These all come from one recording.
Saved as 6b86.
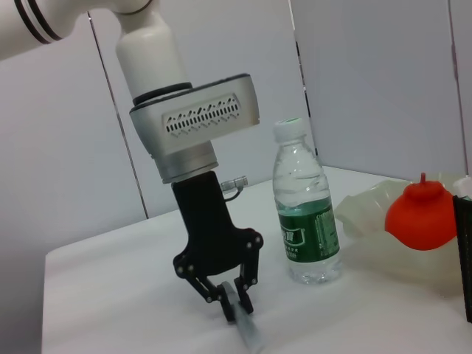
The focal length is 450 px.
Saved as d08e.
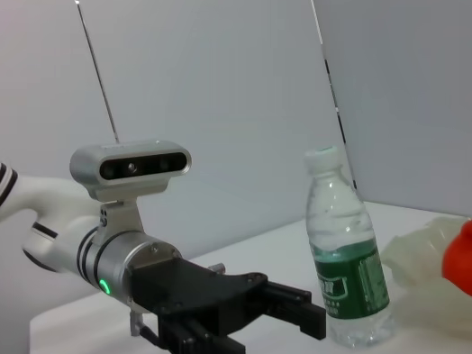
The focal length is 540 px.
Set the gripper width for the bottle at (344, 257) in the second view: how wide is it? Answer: 0.060 meters
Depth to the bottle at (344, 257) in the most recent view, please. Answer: 0.485 meters
